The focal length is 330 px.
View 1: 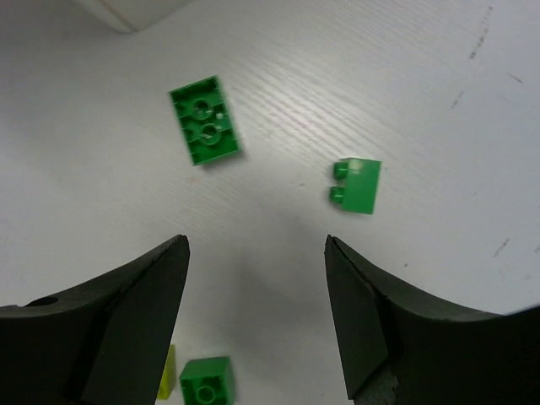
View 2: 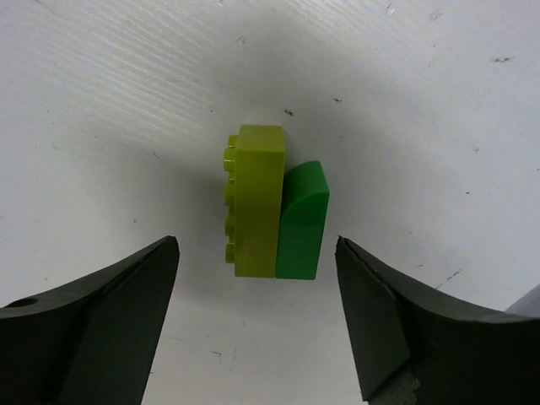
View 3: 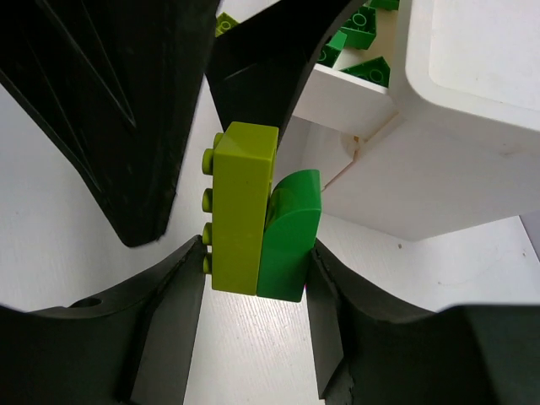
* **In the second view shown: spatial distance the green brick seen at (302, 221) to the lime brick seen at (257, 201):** 2.1 cm.
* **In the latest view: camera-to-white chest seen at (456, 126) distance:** 21.3 cm.
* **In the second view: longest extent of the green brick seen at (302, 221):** 5.5 cm.
